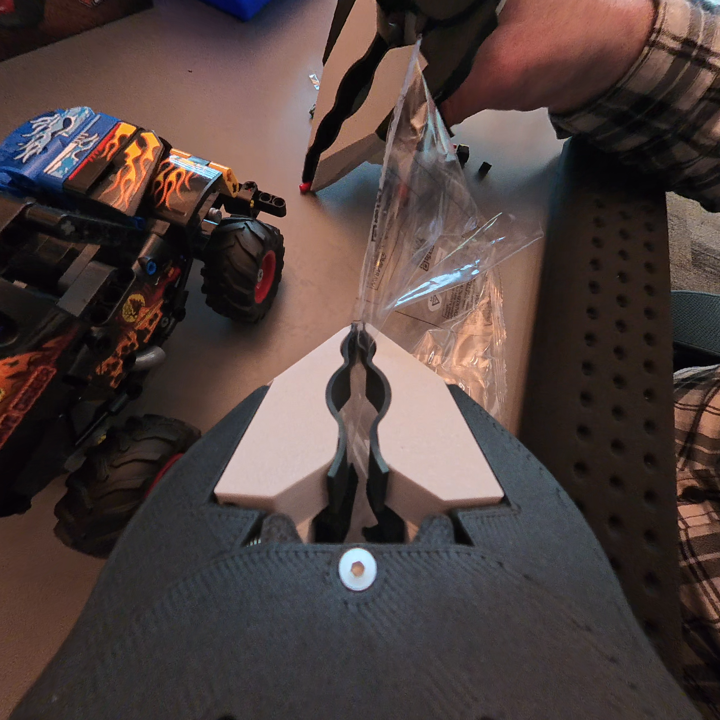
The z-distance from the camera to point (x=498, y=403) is 19.8 cm.
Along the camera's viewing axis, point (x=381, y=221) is 10.7 cm out.
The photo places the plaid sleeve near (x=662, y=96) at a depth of 19.9 cm.
